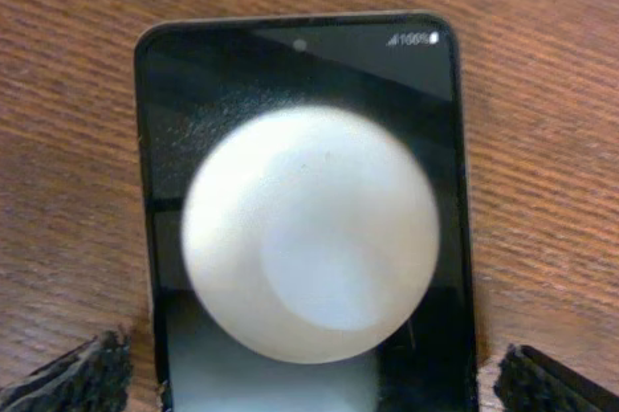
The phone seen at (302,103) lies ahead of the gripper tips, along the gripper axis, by 0.03 m.
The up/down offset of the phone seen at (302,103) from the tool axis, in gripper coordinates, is 0.05 m up.
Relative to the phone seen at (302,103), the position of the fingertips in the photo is lower.
